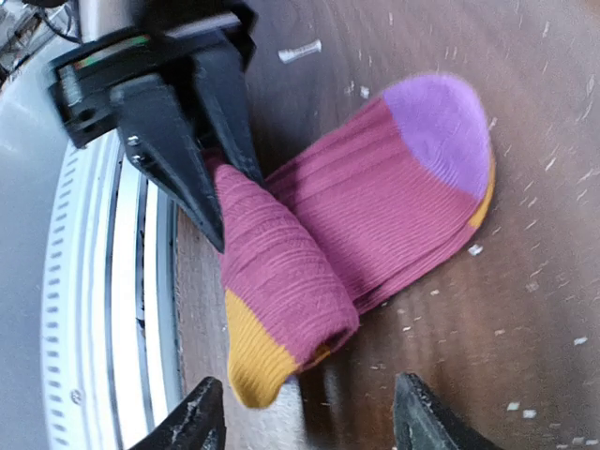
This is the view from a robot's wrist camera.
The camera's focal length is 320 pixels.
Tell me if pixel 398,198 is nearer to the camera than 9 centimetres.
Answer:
No.
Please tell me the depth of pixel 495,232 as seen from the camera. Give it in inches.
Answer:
5.2 inches.
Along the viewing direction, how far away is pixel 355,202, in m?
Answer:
0.138 metres.
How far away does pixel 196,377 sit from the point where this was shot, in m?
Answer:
0.144 metres.
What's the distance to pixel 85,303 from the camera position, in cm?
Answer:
17.5 centimetres.
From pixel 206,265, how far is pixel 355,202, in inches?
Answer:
3.4 inches.
